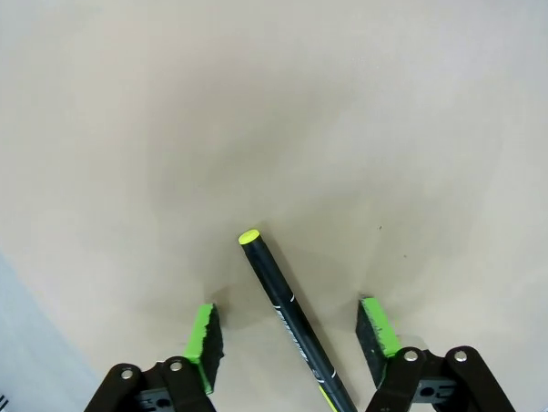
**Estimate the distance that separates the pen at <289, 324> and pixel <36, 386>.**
0.256 m

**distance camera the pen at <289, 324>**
0.142 m

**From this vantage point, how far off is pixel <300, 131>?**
0.125 m

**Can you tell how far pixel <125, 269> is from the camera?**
0.152 m

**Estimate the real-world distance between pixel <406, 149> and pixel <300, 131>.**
0.043 m

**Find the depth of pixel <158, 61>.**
0.120 m

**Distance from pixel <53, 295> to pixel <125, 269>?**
0.067 m

